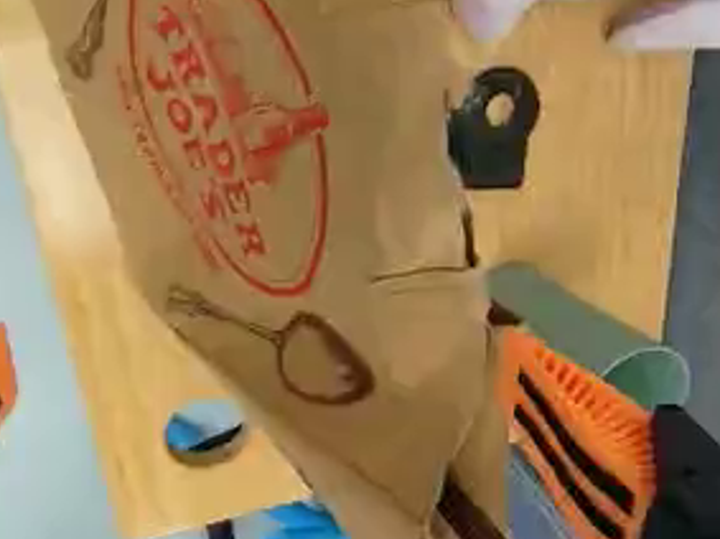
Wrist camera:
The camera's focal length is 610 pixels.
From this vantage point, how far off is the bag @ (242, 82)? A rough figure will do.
269 millimeters
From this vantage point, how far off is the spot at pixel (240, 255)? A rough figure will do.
350 millimeters
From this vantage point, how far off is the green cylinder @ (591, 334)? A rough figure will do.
515 millimeters
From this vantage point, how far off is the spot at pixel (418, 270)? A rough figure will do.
229 millimeters
